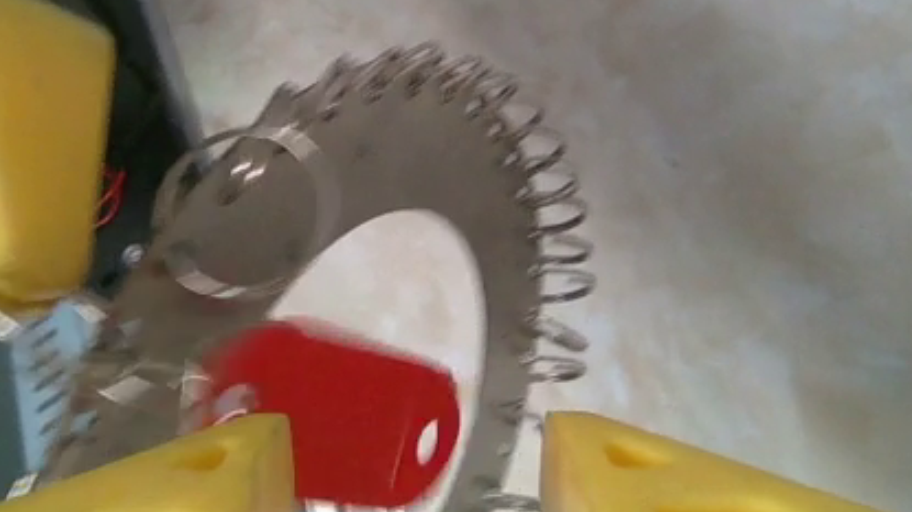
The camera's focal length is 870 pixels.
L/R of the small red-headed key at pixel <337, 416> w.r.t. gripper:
left
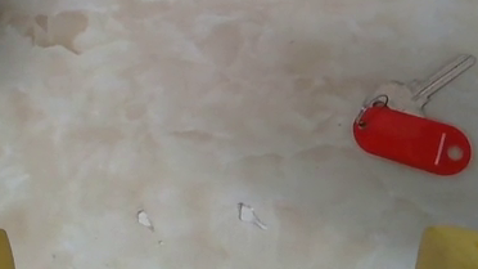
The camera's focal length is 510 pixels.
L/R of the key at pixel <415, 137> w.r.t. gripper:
right
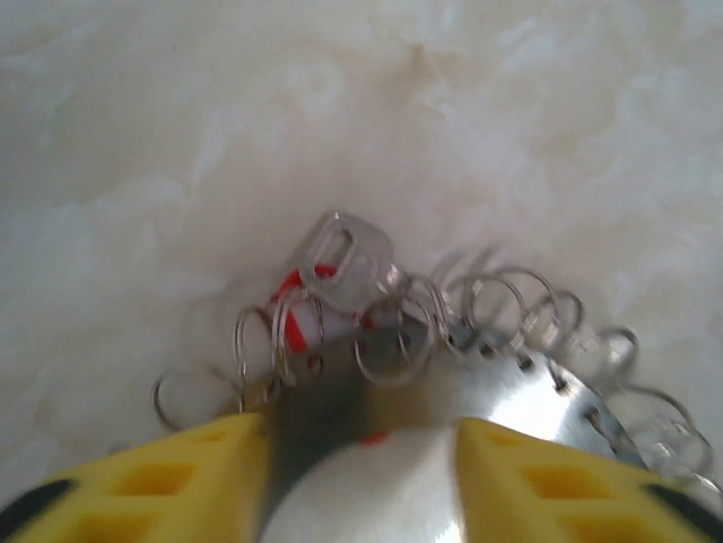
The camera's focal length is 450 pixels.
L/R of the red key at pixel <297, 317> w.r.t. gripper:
left
